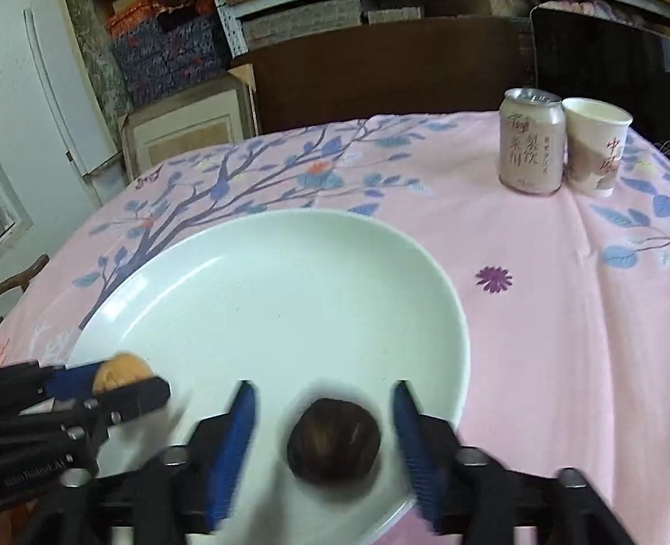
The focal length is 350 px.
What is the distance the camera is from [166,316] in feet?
0.810

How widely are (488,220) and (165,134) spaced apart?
1267 millimetres

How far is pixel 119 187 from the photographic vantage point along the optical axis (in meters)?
1.306

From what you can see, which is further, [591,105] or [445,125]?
[445,125]

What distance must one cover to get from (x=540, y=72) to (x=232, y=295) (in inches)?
37.39

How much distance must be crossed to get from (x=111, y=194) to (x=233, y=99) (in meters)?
0.700

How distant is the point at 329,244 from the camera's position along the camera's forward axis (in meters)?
0.250

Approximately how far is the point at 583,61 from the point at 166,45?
4.650 ft

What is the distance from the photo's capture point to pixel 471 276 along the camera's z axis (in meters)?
0.228

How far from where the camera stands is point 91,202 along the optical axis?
117.4 centimetres

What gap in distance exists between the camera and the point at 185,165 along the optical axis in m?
0.537

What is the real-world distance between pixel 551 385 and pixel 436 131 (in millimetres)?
359

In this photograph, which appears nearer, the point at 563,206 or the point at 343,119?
the point at 563,206

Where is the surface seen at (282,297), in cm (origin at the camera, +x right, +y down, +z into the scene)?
(-3.6, 1.7, 23.9)

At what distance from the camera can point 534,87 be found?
2.626 ft

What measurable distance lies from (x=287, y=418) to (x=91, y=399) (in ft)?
0.320

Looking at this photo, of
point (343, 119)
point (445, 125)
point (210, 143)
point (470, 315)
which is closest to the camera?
point (470, 315)

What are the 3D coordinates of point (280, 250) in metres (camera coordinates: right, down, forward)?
(-0.041, -0.017, 0.264)

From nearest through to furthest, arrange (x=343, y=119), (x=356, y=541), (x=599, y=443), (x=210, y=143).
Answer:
(x=356, y=541), (x=599, y=443), (x=343, y=119), (x=210, y=143)

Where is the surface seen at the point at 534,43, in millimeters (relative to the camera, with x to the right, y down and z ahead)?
(521, -613, 669)

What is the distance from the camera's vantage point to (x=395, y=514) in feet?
0.322

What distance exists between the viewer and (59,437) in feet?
0.280

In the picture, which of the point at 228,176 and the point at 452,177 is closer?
the point at 452,177
